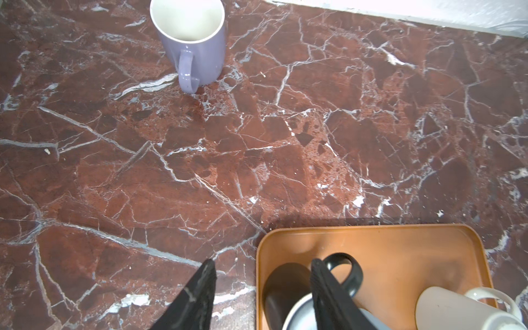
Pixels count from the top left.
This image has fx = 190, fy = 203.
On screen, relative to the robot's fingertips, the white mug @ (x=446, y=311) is lower.
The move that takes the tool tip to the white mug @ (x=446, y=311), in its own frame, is 24.6cm to the right, 18.6cm down and 7.4cm forward.
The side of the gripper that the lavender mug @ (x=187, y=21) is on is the left.
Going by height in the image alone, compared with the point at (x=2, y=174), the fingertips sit lower.
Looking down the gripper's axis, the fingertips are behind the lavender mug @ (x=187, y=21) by 26.7cm.
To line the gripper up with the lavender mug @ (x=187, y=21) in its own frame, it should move 10.5cm to the left and 14.1cm up.
